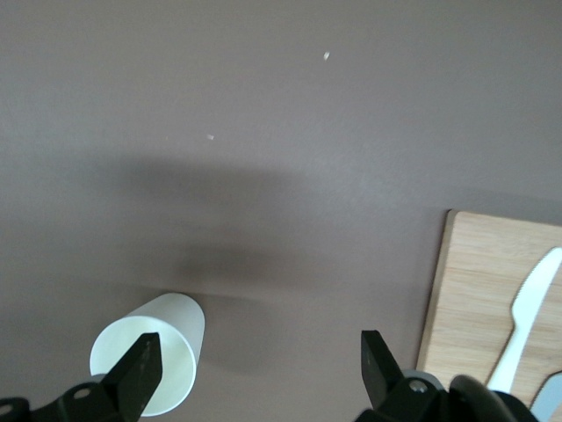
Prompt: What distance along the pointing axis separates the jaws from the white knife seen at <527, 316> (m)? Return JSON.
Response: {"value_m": 0.134}

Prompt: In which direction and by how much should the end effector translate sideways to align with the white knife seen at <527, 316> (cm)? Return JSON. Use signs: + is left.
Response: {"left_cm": -23.4}

